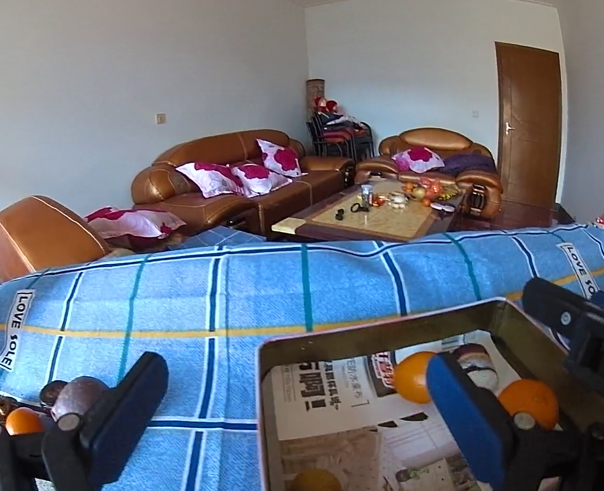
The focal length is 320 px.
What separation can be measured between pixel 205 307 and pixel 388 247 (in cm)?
17.8

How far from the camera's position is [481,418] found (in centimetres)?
6.6

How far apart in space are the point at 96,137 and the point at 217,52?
1.571 m

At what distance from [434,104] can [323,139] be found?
1549mm

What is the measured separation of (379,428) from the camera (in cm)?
17.1

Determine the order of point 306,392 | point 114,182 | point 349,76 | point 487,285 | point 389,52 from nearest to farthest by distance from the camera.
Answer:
point 306,392, point 487,285, point 114,182, point 389,52, point 349,76

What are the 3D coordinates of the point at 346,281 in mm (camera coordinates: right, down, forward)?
(37, 30, 261)

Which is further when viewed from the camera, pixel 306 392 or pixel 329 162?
pixel 329 162

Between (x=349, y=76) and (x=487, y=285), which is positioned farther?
(x=349, y=76)

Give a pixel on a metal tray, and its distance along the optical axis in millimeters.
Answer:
(381, 325), 205 millimeters

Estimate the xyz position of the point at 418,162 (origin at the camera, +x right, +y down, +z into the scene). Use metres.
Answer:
(1.214, -0.871, 3.043)

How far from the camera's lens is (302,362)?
21.1 cm

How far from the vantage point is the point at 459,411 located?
79 mm

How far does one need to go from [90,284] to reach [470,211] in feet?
10.233

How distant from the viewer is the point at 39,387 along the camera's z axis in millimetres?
185

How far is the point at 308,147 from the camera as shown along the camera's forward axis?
160.70 inches

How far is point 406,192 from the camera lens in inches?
72.76

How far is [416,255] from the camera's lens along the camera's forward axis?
0.279 metres
